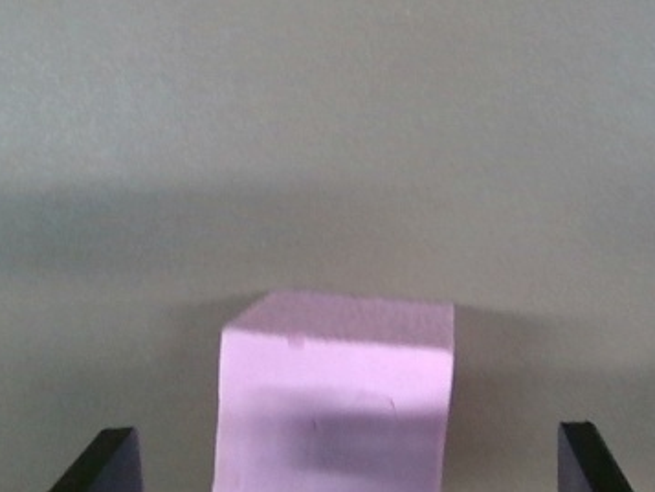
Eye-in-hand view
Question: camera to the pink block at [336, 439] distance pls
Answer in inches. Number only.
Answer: 7

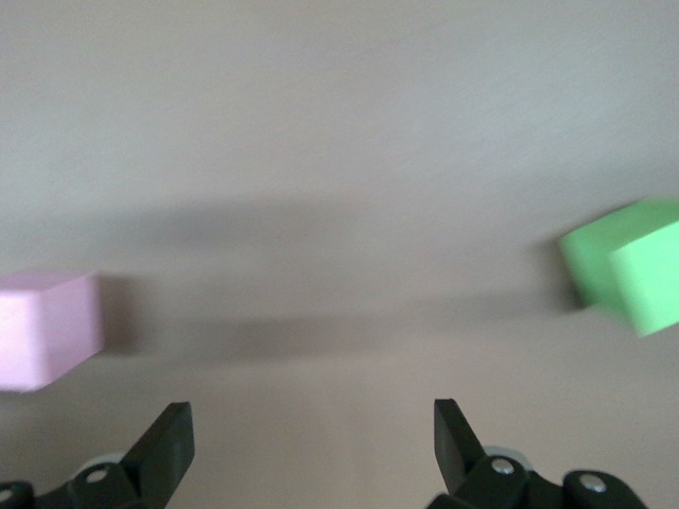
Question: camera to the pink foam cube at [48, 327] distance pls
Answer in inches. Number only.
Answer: 10

